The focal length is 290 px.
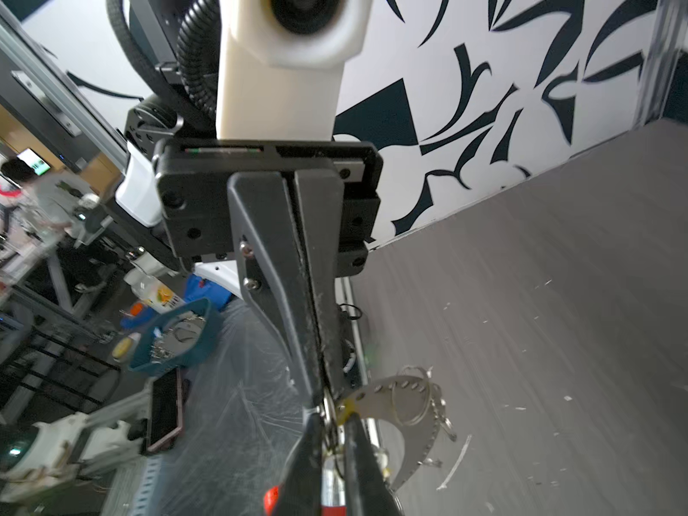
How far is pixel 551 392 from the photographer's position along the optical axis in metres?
0.395

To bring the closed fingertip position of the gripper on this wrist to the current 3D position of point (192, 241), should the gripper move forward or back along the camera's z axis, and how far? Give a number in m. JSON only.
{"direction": "forward", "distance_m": 0.037}

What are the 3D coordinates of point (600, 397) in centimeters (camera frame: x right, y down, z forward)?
(32.2, 16.5, 37.2)

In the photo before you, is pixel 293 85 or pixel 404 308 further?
pixel 404 308

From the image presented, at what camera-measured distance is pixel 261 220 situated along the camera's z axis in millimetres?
101

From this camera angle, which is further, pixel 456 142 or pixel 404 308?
pixel 456 142

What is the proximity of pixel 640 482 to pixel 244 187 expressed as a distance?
0.478 meters

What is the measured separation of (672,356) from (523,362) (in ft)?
0.520

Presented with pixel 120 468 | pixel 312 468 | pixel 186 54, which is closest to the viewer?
pixel 312 468

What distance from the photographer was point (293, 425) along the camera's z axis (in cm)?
51.0

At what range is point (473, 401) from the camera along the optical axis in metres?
0.425

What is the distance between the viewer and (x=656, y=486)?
12.21 inches

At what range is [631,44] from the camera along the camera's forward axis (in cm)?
58.7

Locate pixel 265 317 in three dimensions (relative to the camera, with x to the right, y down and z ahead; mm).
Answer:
(-35, 24, 126)

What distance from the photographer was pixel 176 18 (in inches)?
5.28

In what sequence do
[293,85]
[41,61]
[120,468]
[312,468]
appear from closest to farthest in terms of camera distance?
1. [312,468]
2. [293,85]
3. [41,61]
4. [120,468]

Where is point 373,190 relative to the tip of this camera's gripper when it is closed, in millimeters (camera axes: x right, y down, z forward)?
(19, -84, 56)

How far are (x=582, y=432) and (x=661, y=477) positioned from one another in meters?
0.065

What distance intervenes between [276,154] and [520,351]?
0.470m

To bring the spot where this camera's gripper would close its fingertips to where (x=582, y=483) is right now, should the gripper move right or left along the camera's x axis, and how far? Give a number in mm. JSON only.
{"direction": "right", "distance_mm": 272}

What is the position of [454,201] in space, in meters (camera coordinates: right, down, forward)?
(0.283, -0.134, 0.757)

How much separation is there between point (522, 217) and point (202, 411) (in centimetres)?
77.2

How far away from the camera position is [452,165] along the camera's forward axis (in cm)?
69.4

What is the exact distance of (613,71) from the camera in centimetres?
61.2

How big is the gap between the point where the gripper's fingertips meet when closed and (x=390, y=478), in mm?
413

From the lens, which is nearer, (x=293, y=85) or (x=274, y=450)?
(x=293, y=85)

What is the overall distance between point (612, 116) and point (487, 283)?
1.629 feet
